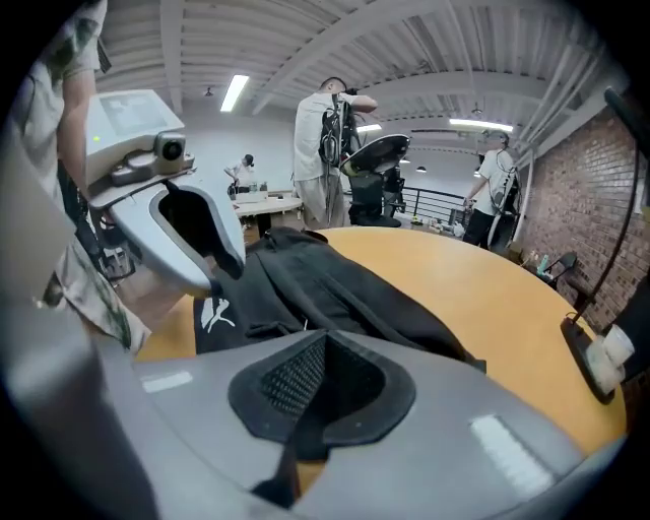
**Question:** Need depth of the bag at [325, 279] from the camera. In millimeters, please.
**Answer:** Close to 175mm.

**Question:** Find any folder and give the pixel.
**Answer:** I don't see the folder anywhere in the frame.

**Question:** Camera-to-spot at [309, 289] range in millimeters?
**Answer:** Maybe 170mm.

